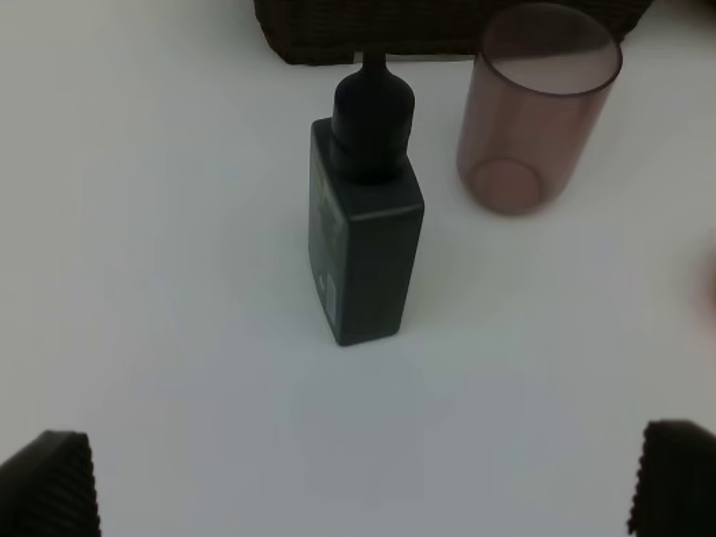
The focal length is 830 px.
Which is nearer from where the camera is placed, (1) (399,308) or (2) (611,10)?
(1) (399,308)

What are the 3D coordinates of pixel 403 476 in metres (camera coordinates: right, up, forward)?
(0.020, -0.093, 0.377)

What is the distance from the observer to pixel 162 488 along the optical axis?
14.41 inches

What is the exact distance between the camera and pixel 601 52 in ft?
1.319

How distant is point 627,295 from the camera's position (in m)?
0.443

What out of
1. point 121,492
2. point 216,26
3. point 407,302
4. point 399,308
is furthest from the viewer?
point 216,26

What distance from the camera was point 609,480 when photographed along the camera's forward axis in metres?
0.382

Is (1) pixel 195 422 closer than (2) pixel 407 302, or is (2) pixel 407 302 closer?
(1) pixel 195 422

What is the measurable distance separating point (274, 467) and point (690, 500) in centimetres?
28.6

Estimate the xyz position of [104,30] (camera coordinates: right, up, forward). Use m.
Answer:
(-0.164, 0.154, 0.536)

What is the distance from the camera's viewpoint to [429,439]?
0.388m

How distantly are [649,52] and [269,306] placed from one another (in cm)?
31.9

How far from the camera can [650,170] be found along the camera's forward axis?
1.626 ft

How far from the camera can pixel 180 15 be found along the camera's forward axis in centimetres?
55.0

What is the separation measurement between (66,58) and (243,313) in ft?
0.727

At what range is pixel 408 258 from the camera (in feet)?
1.188

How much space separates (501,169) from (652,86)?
0.168 m

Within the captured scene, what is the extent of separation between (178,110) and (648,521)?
42.9 cm

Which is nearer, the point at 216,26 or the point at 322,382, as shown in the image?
the point at 322,382

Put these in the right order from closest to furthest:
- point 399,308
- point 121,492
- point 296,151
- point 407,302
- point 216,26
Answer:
point 121,492 → point 399,308 → point 407,302 → point 296,151 → point 216,26

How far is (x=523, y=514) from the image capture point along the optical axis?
1.215ft

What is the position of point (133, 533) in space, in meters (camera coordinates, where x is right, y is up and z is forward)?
(-0.095, -0.112, 0.354)

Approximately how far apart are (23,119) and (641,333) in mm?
366
